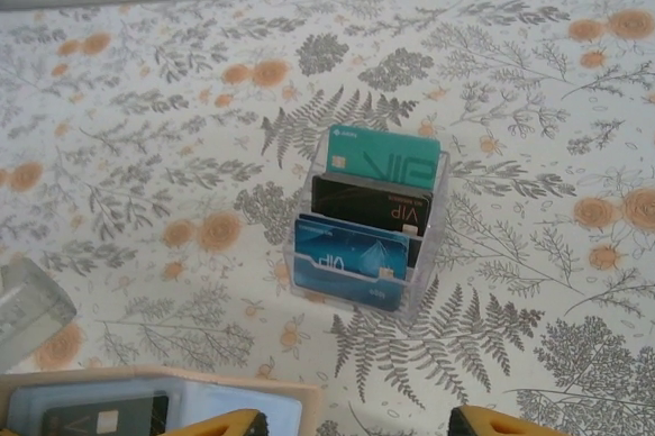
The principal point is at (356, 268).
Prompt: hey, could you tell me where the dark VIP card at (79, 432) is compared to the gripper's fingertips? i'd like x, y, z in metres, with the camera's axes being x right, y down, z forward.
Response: (-0.134, 0.044, 0.117)

